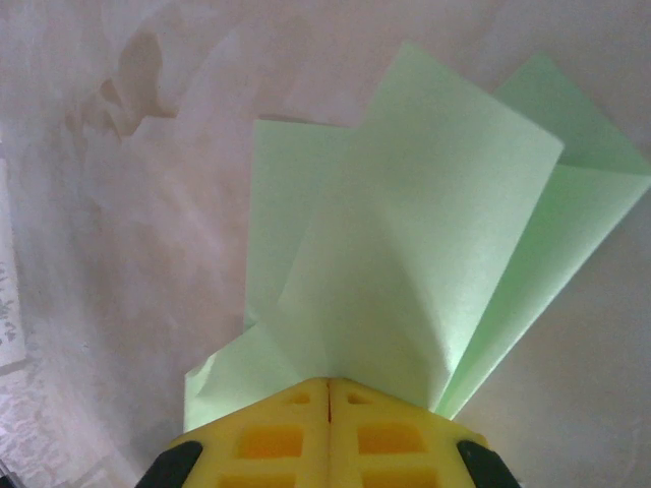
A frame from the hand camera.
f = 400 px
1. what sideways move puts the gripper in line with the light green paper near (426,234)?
1.8 cm to the right
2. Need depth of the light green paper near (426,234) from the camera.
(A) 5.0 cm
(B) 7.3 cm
B
